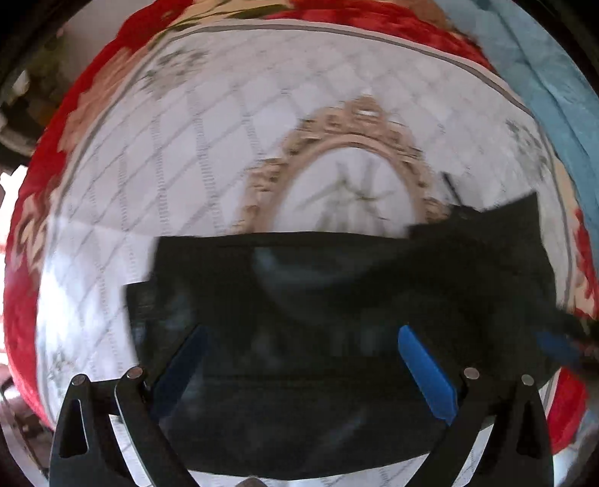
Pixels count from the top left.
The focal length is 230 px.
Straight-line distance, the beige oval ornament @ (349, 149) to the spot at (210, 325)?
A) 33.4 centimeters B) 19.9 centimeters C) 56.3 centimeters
B
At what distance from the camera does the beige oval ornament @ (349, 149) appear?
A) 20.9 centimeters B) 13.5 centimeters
A
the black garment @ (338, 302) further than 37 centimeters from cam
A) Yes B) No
B
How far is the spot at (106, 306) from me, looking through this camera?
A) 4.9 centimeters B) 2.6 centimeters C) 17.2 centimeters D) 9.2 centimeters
C
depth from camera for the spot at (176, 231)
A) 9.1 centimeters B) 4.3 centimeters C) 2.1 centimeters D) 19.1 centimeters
D
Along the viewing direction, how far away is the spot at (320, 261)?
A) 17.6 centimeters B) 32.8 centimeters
A
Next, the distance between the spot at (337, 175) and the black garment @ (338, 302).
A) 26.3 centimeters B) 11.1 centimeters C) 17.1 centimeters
B
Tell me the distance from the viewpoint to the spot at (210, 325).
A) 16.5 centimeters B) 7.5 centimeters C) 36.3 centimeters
A
